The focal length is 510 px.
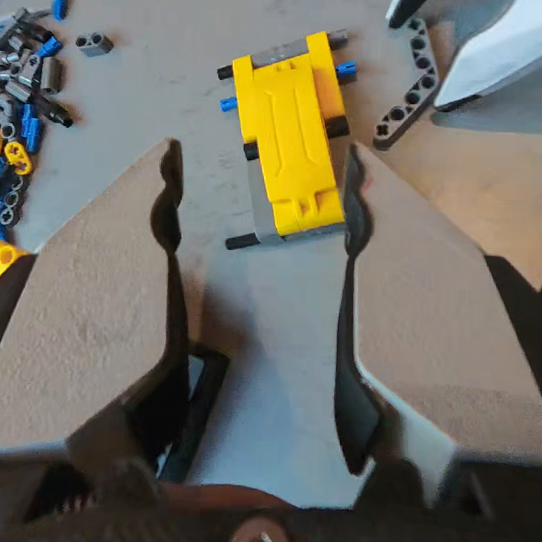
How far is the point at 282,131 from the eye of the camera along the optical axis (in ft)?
0.585

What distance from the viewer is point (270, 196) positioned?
17.7cm

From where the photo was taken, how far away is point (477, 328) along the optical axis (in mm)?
81

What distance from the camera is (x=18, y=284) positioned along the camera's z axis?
3.40 inches

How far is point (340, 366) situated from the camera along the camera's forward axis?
0.257 ft

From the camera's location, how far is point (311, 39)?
192mm

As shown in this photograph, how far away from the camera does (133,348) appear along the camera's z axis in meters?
0.078
